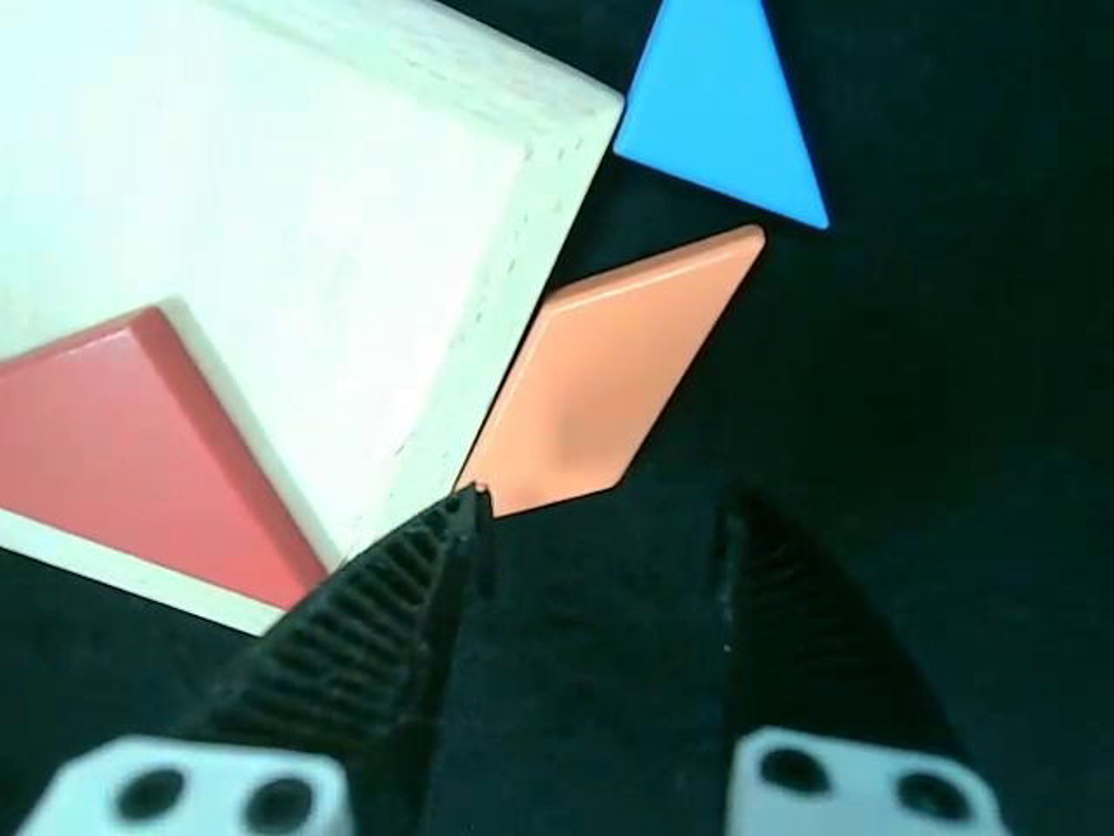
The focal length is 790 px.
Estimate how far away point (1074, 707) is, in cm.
17.2
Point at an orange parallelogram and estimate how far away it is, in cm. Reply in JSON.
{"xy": [608, 373], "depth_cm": 13.2}
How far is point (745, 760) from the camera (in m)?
0.075
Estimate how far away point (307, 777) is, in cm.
7.4
